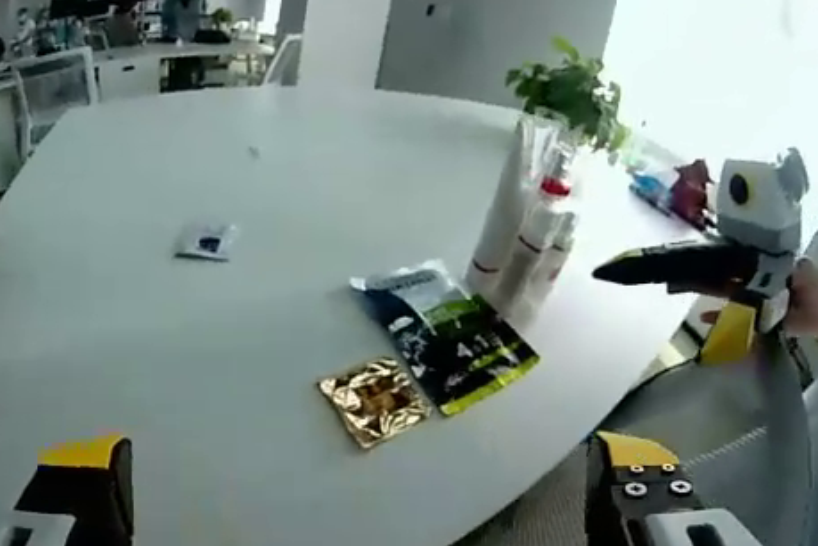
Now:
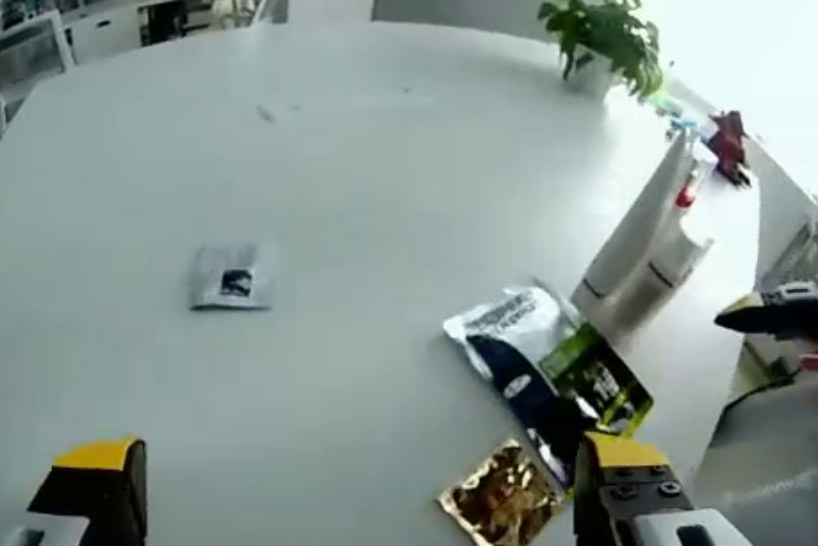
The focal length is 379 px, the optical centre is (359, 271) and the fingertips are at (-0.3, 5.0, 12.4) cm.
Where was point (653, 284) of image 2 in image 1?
[523, 253]
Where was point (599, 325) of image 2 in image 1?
[487, 296]
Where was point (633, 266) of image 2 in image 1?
[510, 243]
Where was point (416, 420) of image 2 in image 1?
[314, 333]
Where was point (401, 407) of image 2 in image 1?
[305, 324]
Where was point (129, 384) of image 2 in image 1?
[120, 296]
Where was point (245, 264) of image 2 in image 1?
[218, 233]
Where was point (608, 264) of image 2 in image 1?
[489, 243]
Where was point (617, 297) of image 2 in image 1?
[501, 271]
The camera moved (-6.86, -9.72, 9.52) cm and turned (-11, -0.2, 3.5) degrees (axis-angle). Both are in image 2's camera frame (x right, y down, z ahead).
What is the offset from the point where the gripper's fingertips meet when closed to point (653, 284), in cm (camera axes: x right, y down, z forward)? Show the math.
Match in image 1: (523, 253)
Lens distortion: too large to triangulate
Depth by eye: about 21.4 cm
Right of the camera: about 21.4 cm
Down from the camera: about 1.0 cm
Offset = (right, down, depth) - fingertips = (21.4, 1.0, 21.4) - (-0.3, 5.0, 12.4) = (21.7, -4.0, 9.0) cm
Between the fingers? no
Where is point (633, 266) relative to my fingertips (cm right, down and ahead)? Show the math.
Match in image 1: (510, 243)
Lens distortion: too large to triangulate
Depth by eye: about 22.6 cm
Right of the camera: about 20.3 cm
Down from the camera: about -0.3 cm
Offset = (right, down, depth) - fingertips = (20.3, -0.3, 22.6) - (-0.3, 5.0, 12.4) = (20.6, -5.3, 10.2) cm
Between the fingers? no
